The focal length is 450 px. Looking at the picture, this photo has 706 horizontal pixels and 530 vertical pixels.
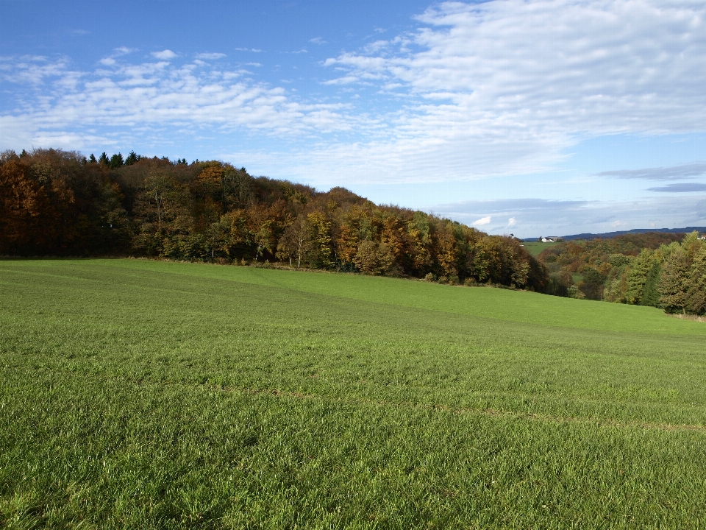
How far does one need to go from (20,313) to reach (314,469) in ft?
53.0

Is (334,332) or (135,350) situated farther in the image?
(334,332)

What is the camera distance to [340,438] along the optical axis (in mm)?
6277

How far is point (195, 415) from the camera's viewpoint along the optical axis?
679 centimetres

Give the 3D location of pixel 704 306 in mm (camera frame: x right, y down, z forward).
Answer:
(51277, 6055, 65625)

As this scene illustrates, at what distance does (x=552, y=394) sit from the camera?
32.5 feet

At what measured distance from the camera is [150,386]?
8180mm

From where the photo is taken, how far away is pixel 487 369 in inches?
464

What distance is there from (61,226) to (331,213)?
38.5m

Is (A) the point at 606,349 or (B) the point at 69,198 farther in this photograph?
(B) the point at 69,198

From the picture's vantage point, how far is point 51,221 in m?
56.8

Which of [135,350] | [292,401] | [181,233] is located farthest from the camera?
[181,233]

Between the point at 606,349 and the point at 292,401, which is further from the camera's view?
the point at 606,349

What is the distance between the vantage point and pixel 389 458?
5.77 m

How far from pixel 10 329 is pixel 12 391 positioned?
7161mm

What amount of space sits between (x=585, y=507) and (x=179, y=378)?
7.22 meters

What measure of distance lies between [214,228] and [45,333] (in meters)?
55.5

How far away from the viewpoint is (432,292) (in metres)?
57.9

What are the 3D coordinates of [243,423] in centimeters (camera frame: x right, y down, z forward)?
(-159, 231, 656)

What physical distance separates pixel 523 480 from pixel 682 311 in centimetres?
7889

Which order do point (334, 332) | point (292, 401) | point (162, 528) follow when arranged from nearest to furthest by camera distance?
point (162, 528), point (292, 401), point (334, 332)

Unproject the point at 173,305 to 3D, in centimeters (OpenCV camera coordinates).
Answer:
(-941, 214, 2366)

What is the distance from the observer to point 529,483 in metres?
5.31
